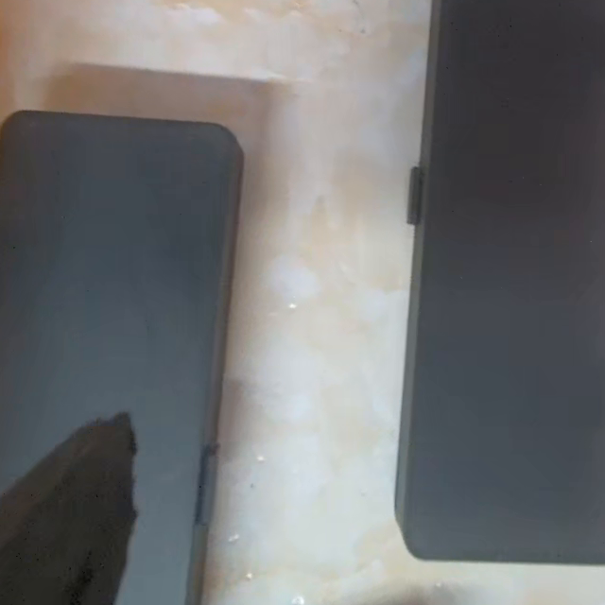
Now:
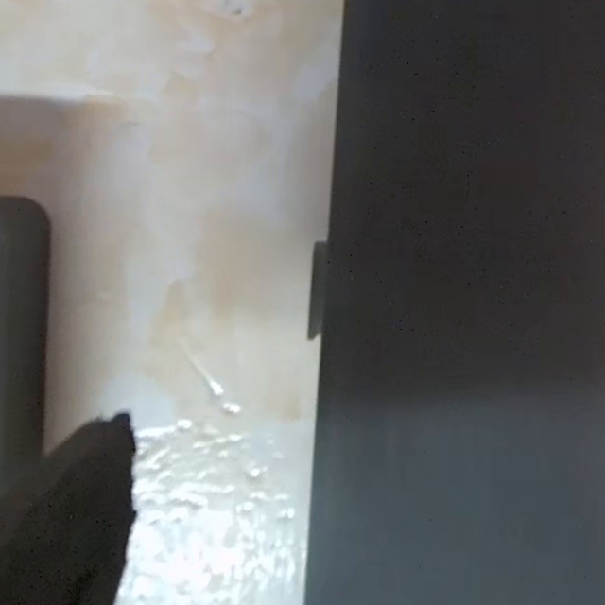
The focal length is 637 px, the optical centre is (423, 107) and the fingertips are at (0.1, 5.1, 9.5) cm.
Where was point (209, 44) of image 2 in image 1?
[345, 50]
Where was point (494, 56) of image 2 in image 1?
[524, 52]
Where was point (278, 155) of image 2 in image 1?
[386, 118]
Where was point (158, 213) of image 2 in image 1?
[310, 152]
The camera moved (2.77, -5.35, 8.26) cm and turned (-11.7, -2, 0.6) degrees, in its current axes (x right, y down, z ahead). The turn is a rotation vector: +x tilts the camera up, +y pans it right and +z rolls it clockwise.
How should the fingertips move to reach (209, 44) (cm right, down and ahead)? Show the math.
Same point in image 1: (345, 50)
Lens distortion: small
Corrected for the turn = (345, 50) rotated by (11.7, 2, -0.6) degrees = (364, -84)
Shift in x = 364 - 209 = 155 px
Pixels from centre = 364 - 423 = -59 px
Depth = (focal length * move right - pixels from centre * move ahead) / shift = (637 * 2.77 - (-59) * 8.26) / 155 = (1764.49 - (-487.34)) / 155 = 2251.83 / 155 = 14.5 cm
Right of the camera = (x - centre x) * depth / focal length = (209 - 423) * 14.5 / 637 = -4.9 cm
Down from the camera = (y - centre y) * depth / focal length = (44 - 107) * 14.5 / 637 = -1.4 cm
Offset = (right, down, depth) - fingertips = (-4.9, -1.4, 14.5) - (0.1, 5.1, 9.5) = (-5.0, -6.5, 5.0) cm
Between the fingers? no
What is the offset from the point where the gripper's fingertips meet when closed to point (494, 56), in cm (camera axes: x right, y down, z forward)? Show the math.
Same point in image 1: (524, 52)
Lens distortion: small
Corrected for the turn = (524, 52) rotated by (11.7, 2, -0.6) degrees = (550, -85)
Shift in y = -85 - 56 = -141 px
Pixels from centre = -85 - 107 = -192 px
Depth = (focal length * move down - pixels from centre * move ahead) / shift = (637 * (-5.35) - (-192) * 8.26) / (-141) = (-3407.95 - (-1585.92)) / (-141) = -1822.03 / (-141) = 12.9 cm
Right of the camera = (x - centre x) * depth / focal length = (494 - 423) * 12.9 / 637 = 1.4 cm
Down from the camera = (y - centre y) * depth / focal length = (56 - 107) * 12.9 / 637 = -1.0 cm
Offset = (right, down, depth) - fingertips = (1.4, -1.0, 12.9) - (0.1, 5.1, 9.5) = (1.3, -6.1, 3.4) cm
Between the fingers? no
